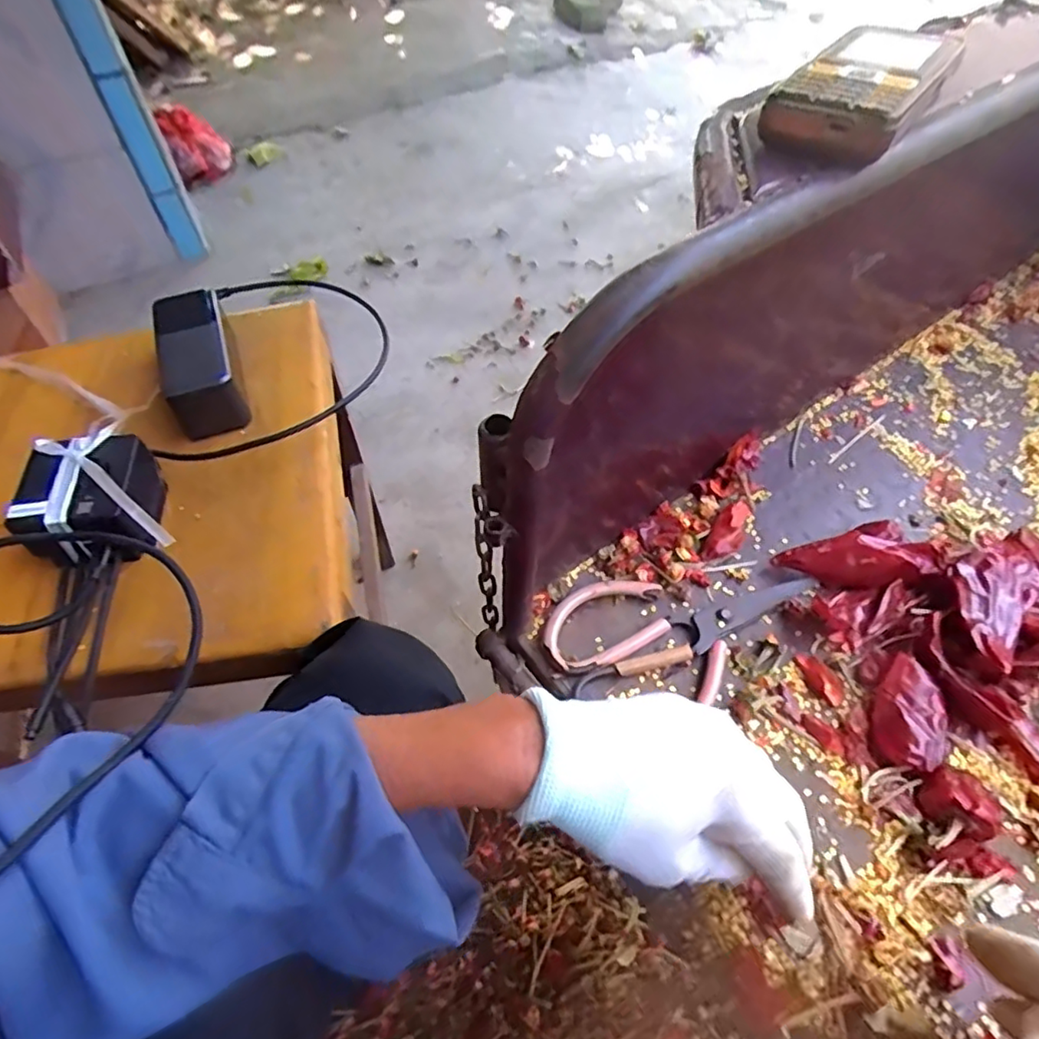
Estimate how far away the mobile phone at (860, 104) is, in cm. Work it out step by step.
Opposite edges: (758, 135), (962, 40)
Actual span parallel to the image plane: about 10.7 cm
Span in the image = sqrt((962 - 758)^2 + (135 - 40)^2) = 225 px
Focal length: about 600 px
Depth = focal length * actual span / span in the image = 600 * 10.7 / 225 = 28.5 cm
